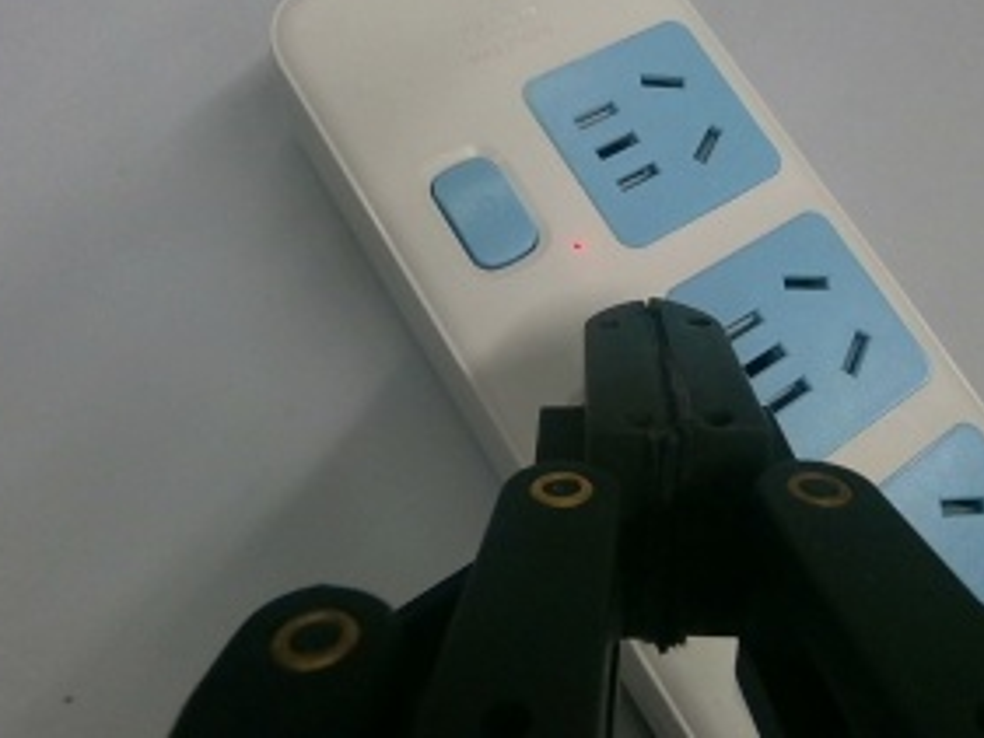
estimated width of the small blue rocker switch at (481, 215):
12 mm.
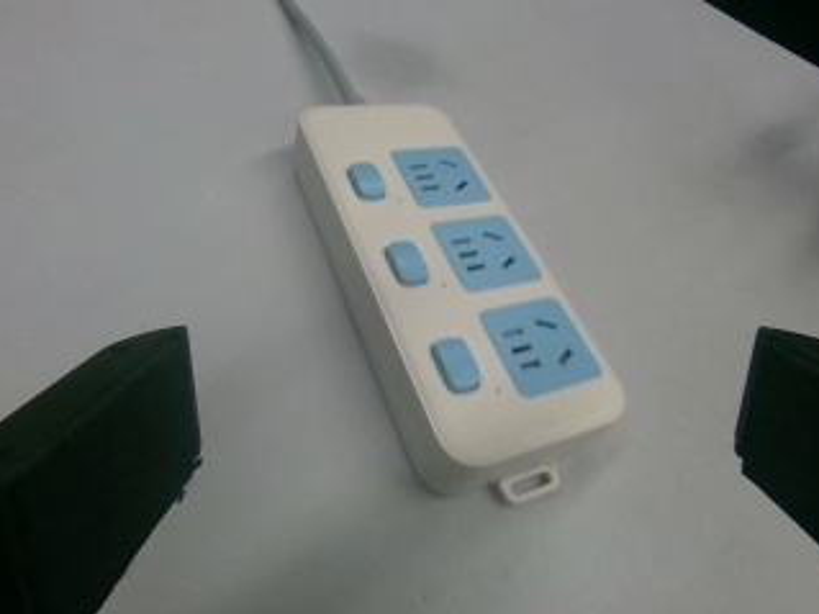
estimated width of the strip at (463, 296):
75 mm.
